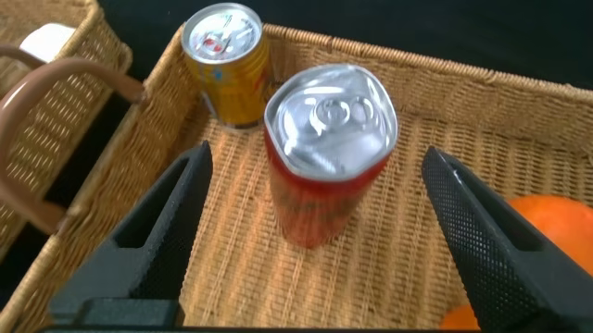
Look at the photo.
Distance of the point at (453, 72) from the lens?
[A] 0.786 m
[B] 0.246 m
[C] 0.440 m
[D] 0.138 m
B
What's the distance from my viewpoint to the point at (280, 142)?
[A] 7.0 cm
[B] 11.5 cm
B
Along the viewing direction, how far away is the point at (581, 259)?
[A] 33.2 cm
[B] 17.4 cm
B
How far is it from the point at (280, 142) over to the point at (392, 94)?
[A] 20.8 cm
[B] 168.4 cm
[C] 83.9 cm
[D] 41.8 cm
A
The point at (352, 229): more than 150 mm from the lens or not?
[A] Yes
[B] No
A
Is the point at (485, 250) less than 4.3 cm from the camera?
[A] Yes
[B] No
B
